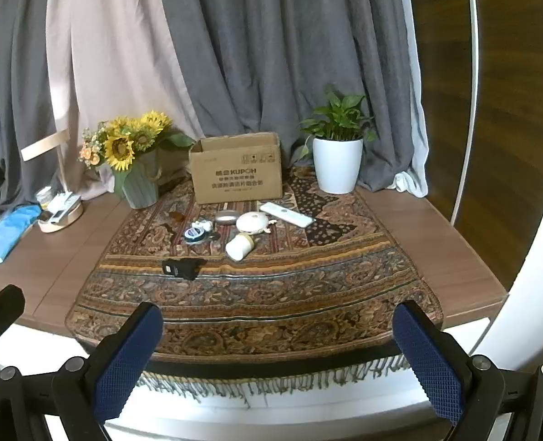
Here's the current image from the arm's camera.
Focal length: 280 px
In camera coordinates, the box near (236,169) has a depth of 0.694 meters.
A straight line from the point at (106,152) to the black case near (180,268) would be 0.371 meters long.
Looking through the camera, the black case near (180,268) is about 0.491 meters away.
